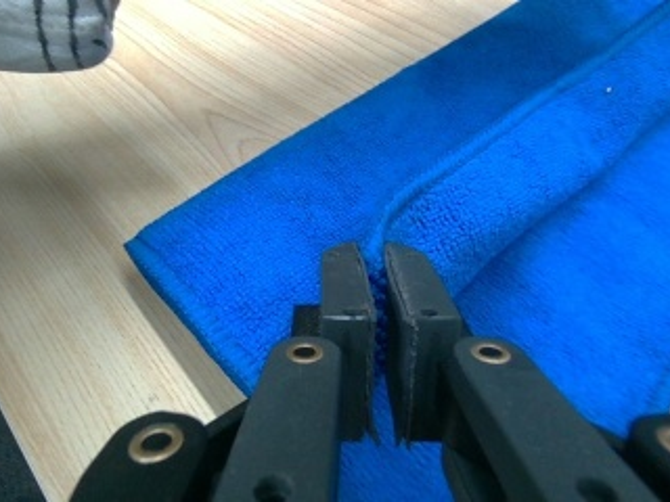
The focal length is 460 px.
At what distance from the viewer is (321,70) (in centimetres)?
23.8

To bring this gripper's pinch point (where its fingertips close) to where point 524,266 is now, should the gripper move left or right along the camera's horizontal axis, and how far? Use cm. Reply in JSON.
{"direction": "right", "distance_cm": 6.1}

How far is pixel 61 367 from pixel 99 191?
0.260 feet

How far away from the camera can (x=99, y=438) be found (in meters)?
0.136

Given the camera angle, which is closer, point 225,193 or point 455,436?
point 455,436

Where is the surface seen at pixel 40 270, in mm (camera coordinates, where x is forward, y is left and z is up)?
(172, 113, -8)

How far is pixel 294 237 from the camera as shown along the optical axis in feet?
0.552

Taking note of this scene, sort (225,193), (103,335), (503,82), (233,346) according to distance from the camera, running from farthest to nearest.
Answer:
(503,82), (225,193), (103,335), (233,346)

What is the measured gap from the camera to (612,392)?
12.4 centimetres

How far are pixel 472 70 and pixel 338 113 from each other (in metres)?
0.076

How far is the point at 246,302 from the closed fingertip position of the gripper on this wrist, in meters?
0.049

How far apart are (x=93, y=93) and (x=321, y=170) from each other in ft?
0.452

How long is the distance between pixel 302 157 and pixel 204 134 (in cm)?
5.4

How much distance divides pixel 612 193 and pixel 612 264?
3.6cm

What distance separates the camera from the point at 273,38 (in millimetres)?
257

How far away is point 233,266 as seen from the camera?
0.513 feet

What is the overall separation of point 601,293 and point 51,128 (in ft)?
0.823

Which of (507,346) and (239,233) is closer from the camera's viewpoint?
(507,346)

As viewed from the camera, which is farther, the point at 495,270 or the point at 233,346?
the point at 495,270

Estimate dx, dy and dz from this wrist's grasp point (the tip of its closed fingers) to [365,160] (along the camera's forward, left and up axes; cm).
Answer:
(8.1, -0.5, 4.5)

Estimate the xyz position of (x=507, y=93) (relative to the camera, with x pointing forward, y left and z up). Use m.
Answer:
(0.219, -0.083, 0.076)

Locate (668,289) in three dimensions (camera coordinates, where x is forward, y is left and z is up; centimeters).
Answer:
(15.9, -11.6, -1.4)

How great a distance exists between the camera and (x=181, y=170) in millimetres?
199

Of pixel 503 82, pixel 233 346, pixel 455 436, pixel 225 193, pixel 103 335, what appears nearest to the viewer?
pixel 455 436

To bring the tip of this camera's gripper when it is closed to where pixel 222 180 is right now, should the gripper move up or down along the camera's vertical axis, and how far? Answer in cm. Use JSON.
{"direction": "up", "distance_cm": 3.5}

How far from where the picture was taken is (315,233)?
0.170 metres

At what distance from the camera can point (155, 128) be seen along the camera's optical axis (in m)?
0.216
